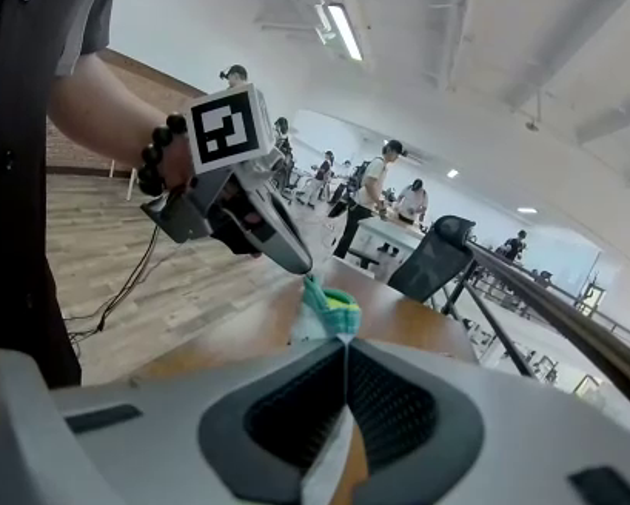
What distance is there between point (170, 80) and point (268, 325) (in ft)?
10.359

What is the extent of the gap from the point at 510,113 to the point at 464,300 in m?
3.460

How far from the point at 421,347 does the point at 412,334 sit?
50 millimetres

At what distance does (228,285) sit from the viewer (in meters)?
1.786

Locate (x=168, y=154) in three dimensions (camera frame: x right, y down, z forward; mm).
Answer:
(-144, -89, 196)

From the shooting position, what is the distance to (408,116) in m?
3.448

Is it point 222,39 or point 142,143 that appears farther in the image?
point 222,39

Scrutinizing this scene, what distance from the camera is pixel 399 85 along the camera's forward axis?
3.336 m

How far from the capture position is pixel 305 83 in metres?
4.103

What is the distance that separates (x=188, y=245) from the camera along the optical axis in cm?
203.4

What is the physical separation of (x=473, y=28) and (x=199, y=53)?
3470 millimetres

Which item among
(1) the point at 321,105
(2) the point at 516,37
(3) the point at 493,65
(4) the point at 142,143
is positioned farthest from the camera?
(1) the point at 321,105

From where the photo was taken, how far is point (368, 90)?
360.0 cm

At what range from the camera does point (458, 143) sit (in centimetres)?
323.3

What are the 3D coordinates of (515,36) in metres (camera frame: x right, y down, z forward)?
(2.258, -2.456, 1.349)

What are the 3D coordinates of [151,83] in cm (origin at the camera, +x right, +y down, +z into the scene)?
(-192.1, -180.2, 195.4)

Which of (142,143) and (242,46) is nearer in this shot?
(142,143)

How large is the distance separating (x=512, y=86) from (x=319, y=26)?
2992 mm

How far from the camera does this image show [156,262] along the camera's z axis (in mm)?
1624

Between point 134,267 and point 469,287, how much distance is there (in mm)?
2209

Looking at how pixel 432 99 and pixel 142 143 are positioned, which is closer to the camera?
pixel 142 143

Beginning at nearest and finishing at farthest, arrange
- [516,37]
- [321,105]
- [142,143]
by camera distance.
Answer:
[142,143] → [516,37] → [321,105]

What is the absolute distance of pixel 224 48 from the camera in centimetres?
240.1
